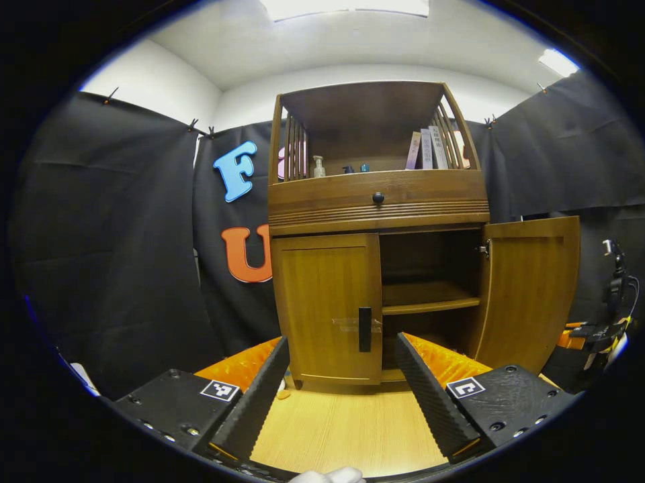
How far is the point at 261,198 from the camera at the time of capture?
955 mm

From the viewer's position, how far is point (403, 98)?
0.536 metres

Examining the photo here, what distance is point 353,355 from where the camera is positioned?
0.502m

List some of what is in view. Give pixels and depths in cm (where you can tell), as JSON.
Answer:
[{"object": "bottle", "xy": [319, 166], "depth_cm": 78.2}, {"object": "black handle", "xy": [365, 329], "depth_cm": 47.0}, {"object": "wooden shoe cabinet", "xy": [378, 201], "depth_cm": 44.8}, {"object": "inner shelf", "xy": [428, 305], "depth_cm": 44.5}, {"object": "light wooden floor", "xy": [348, 429]}]

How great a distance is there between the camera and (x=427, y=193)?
16.92 inches

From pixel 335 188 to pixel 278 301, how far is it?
1.162 ft

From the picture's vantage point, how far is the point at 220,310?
96.8cm

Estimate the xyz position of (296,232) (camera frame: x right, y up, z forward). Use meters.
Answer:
(-0.061, 0.024, 0.504)

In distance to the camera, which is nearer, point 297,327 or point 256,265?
point 297,327

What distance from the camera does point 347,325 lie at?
0.498 metres

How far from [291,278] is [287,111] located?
63.3 centimetres

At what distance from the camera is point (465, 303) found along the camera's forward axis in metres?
0.409

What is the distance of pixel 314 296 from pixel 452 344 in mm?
543

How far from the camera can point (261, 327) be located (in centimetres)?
95.0

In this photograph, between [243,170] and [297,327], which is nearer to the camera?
[297,327]

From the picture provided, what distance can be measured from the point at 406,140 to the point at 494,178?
612mm

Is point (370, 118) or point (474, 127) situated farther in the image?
point (474, 127)

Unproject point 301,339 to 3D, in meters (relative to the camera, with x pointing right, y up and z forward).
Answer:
(-0.064, -0.306, 0.535)
